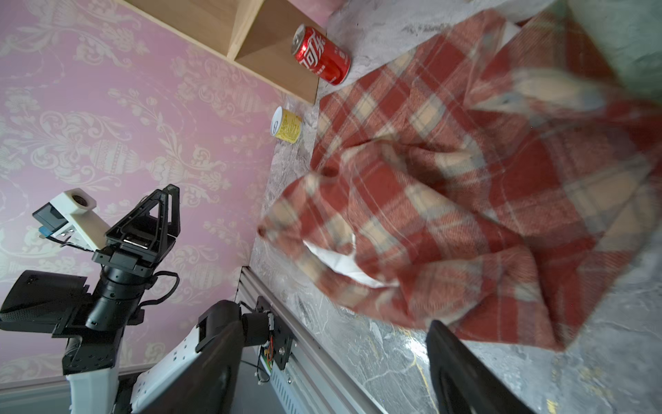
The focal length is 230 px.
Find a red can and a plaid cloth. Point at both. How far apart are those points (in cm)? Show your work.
Red can: pixel (327, 61), depth ~ 46.2 cm
Plaid cloth: pixel (497, 206), depth ~ 22.2 cm
Gap across the image ~ 31.3 cm
Depth gap = 46.2 - 22.2 = 24.0 cm
Straight-line distance = sqrt(gap across the image**2 + depth gap**2) = sqrt(31.3**2 + 24.0**2) = 39.4 cm
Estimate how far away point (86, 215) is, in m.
0.325
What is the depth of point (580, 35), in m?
0.196
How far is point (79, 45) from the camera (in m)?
0.547
